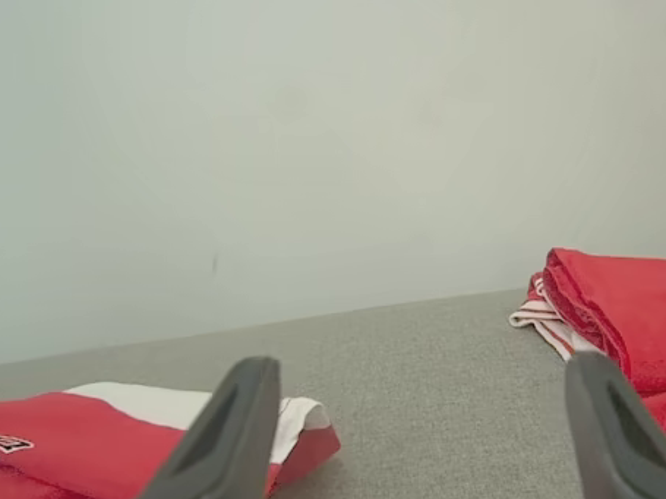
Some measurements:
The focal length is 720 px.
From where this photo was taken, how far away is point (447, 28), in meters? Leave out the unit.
0.585
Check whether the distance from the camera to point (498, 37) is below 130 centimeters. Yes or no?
Yes
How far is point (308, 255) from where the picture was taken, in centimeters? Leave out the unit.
64.6
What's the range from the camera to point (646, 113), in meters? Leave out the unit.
0.587
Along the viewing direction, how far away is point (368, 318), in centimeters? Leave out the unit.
46.9
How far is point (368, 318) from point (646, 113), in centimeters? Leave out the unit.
31.2
